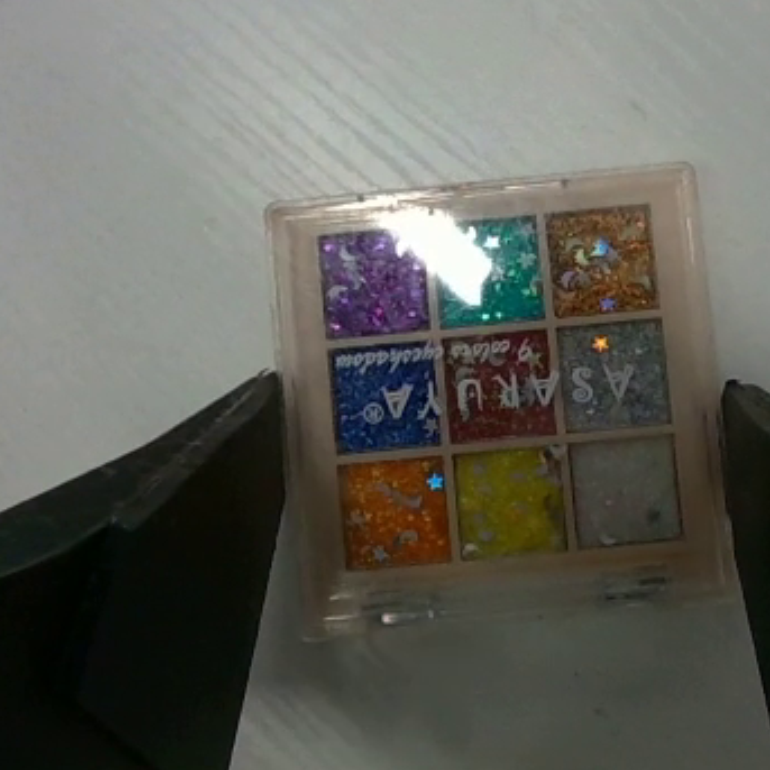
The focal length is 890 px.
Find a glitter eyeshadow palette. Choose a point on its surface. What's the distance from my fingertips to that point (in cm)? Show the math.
Where the fingertips would meet: at (501, 401), depth ≈ 14.9 cm
Glitter eyeshadow palette: at (497, 346), depth ≈ 14.6 cm
Forward = object depth - fingertip depth = 14.6 - 14.9 = -0.3 cm
Right of the fingertips ≈ -0.1 cm
Down from the fingertips ≈ -0.9 cm
Distance = sqrt(forward^2 + right^2 + down^2) = sqrt((-0.3)^2 + (-0.1)^2 + (-0.9)^2) = 1.0 cm
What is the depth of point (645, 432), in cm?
14.6
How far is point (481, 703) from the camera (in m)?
0.147
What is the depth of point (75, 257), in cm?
15.3
